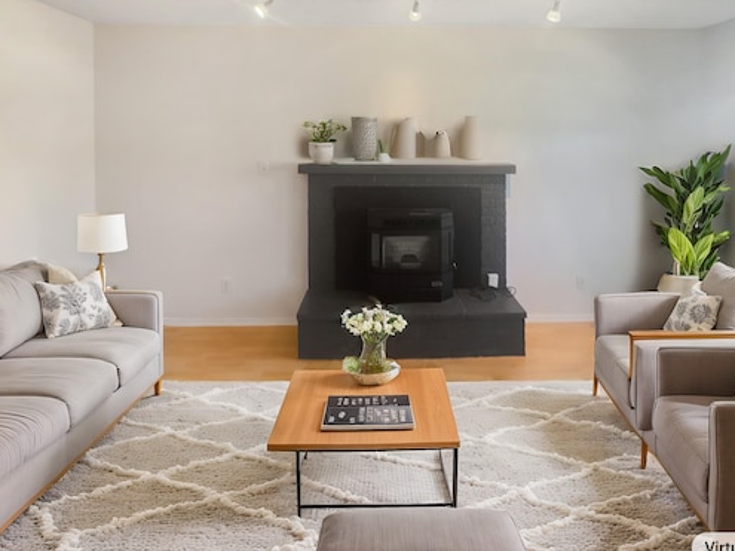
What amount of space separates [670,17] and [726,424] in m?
4.61

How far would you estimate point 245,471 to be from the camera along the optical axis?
4.60 metres

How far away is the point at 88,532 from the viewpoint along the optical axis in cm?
389

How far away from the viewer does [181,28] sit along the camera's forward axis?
781 cm

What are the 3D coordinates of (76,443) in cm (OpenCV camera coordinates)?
(-134, 77, 453)

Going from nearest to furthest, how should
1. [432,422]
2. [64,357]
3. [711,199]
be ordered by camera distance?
[432,422] < [64,357] < [711,199]

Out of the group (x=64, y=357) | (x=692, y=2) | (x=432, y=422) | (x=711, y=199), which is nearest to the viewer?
(x=432, y=422)

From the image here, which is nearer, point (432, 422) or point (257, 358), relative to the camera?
point (432, 422)

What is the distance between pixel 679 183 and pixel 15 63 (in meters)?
4.98

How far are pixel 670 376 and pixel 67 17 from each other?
5086mm

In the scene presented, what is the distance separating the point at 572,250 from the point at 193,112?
3.28 m

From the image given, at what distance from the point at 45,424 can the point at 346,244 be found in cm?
408

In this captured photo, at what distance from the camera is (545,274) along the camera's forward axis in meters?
8.11

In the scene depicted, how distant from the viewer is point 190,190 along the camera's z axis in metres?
7.97

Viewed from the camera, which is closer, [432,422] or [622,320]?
[432,422]

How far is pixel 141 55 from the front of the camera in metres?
7.84

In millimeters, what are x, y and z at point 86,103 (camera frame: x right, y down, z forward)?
(-2183, -1339, 7694)

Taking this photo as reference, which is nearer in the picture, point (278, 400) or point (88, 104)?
point (278, 400)

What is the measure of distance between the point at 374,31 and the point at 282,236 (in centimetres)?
180

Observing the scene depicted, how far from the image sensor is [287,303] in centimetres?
809

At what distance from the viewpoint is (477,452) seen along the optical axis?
4.86m

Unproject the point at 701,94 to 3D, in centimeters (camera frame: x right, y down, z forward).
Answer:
(272, -147, 794)

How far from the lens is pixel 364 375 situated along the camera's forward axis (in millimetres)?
4756
